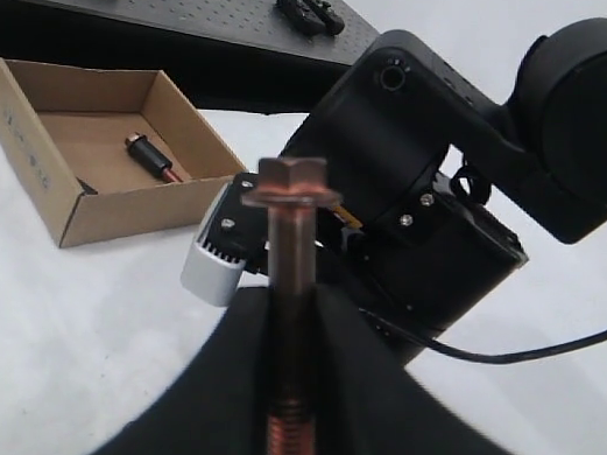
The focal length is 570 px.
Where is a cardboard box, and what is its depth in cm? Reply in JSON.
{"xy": [60, 120], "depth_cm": 48.2}
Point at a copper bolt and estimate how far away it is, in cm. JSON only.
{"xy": [293, 190], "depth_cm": 10.7}
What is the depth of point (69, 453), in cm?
28.3
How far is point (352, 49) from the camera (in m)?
0.87
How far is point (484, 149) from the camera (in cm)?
22.1
